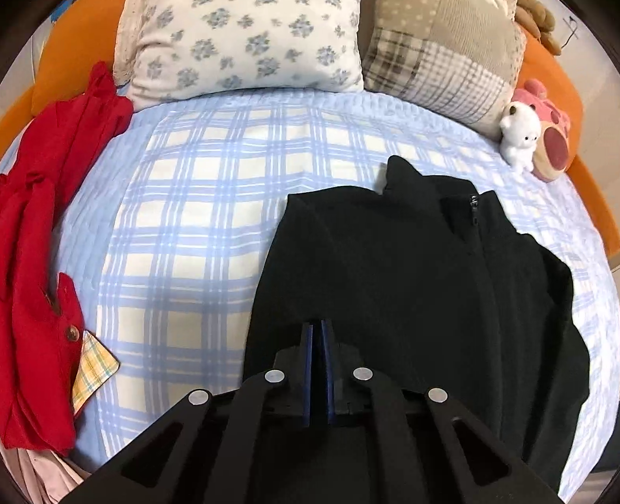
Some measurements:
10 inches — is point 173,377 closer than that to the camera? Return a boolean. true
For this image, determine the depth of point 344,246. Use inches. 7.7
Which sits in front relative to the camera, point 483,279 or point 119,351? point 119,351
